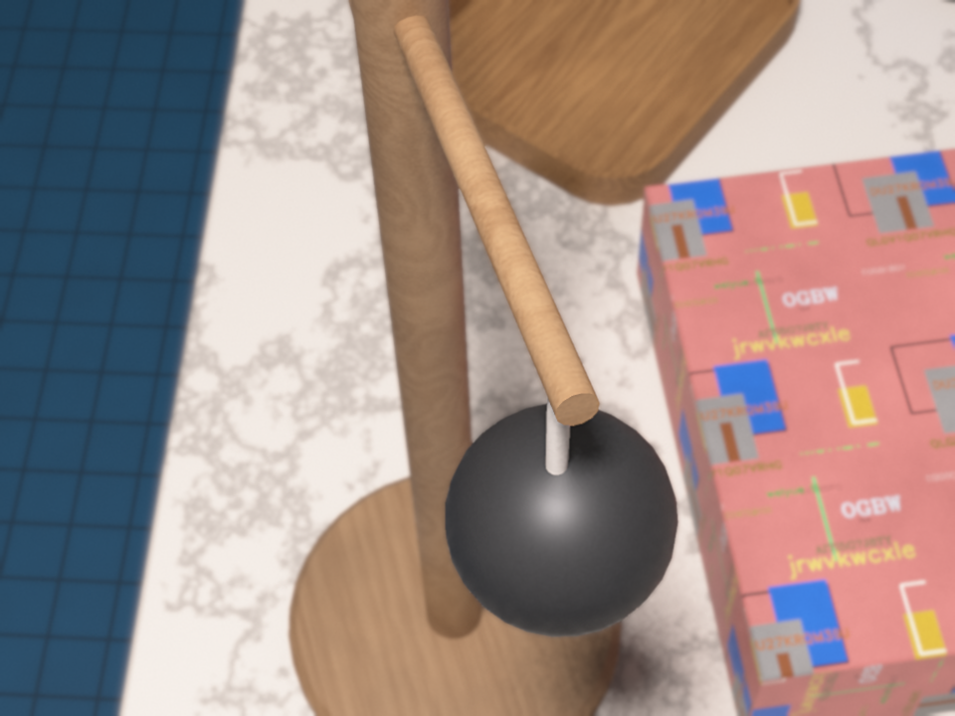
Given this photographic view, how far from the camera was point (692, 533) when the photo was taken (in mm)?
576

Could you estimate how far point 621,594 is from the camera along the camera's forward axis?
27.7 centimetres

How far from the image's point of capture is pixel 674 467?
1.935 feet

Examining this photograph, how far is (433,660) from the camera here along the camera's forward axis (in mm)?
540

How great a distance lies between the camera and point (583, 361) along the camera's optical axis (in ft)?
2.01

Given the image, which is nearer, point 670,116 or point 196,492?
point 196,492

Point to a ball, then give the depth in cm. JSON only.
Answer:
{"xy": [561, 524], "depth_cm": 27.1}

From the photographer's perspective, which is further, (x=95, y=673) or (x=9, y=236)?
(x=9, y=236)

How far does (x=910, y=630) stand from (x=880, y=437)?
0.213 feet

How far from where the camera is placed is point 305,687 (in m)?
0.54

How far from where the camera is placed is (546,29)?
2.273 feet

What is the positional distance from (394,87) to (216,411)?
0.31 metres

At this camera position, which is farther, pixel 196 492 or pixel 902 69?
pixel 902 69

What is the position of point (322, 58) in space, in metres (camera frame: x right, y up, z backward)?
(-0.063, 0.122, -0.692)

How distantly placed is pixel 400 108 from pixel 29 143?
48.59 inches

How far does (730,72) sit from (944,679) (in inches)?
10.66

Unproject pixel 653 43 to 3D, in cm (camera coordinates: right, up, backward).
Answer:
(7.1, 12.7, -68.8)

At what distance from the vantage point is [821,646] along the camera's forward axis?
0.50 meters
